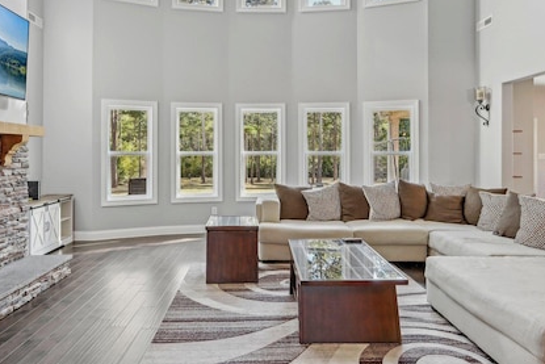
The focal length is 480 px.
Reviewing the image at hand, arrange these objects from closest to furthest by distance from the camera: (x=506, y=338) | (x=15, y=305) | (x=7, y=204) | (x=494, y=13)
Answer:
(x=506, y=338) → (x=15, y=305) → (x=7, y=204) → (x=494, y=13)

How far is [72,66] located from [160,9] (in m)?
1.61

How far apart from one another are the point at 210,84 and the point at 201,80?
0.52 feet

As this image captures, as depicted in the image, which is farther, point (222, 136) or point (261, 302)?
point (222, 136)

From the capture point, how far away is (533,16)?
223 inches

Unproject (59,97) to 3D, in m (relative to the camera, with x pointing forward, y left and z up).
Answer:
(6.95, 3.12, 1.24)

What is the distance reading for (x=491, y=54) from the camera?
268 inches

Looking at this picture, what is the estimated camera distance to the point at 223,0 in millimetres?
7646

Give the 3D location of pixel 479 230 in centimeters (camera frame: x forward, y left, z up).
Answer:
(554, -232, -53)

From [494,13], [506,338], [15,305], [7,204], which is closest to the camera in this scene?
[506,338]

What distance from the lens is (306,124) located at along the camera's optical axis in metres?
7.91

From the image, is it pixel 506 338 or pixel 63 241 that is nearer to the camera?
pixel 506 338

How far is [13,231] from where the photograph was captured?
4.94 metres

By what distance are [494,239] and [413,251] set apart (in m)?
1.02

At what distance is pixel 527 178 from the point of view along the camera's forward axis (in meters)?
6.65

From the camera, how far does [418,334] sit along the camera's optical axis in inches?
143

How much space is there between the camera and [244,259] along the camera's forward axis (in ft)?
16.3

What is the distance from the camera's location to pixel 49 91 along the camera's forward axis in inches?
273

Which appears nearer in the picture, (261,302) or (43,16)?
(261,302)

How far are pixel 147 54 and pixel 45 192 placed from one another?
256 centimetres

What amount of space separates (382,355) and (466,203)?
10.9ft

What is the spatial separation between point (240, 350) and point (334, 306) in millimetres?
700

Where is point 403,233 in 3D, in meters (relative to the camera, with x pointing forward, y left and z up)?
(5.67, -1.51, -0.58)
